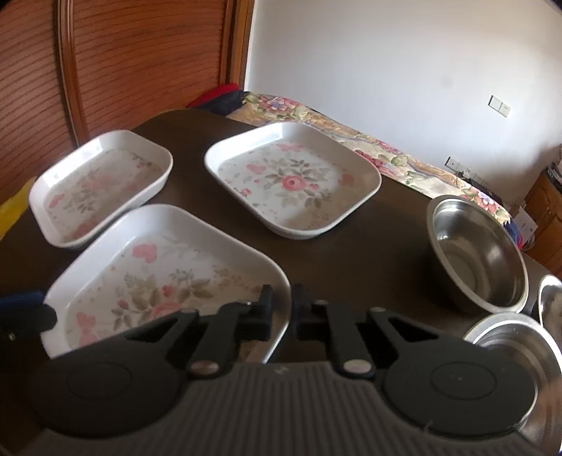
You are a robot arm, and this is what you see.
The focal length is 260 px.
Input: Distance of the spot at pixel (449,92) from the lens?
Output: 124.5 centimeters or so.
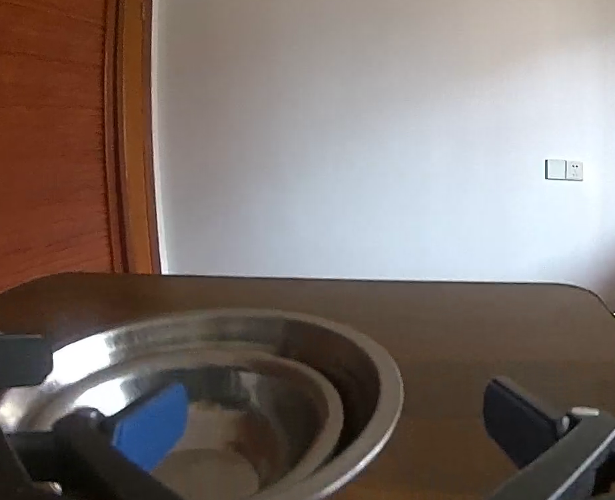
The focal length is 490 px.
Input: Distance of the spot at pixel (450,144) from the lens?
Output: 189.2 centimeters or so.
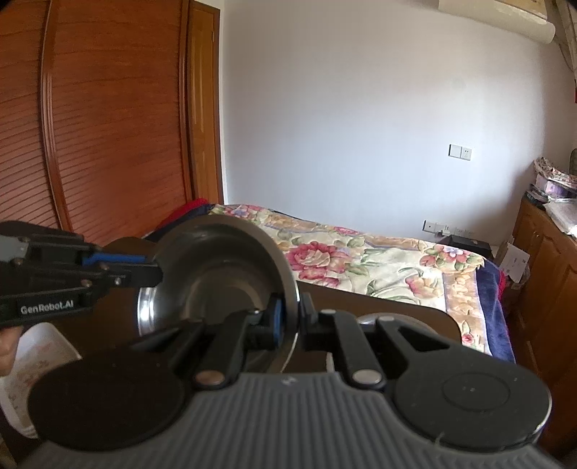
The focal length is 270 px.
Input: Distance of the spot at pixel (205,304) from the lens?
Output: 16.7 centimeters or so.
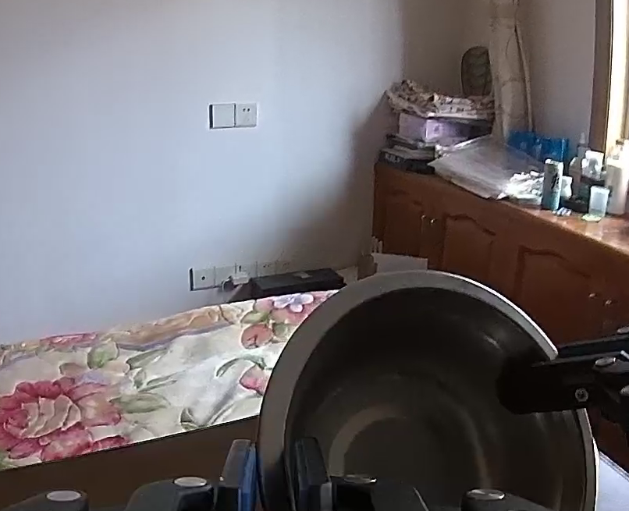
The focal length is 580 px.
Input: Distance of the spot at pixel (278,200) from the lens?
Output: 205.5 centimeters or so.
